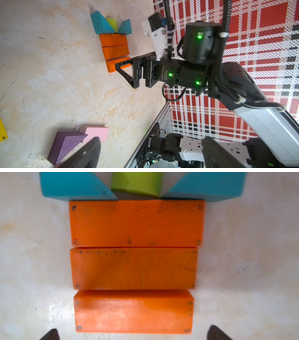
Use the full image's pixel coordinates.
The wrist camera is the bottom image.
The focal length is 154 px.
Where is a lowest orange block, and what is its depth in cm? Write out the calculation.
Pixel: (133, 310)
Opposite edges: (74, 312), (193, 312)
Size in pixels = 193 - 74 = 119 px
Actual size ≈ 8.7 cm
Distance = focal length × actual size / size in pixels = 154 × 8.7 / 119 = 11.3 cm
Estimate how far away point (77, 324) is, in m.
0.115
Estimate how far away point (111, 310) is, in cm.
11.2
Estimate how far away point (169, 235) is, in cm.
10.3
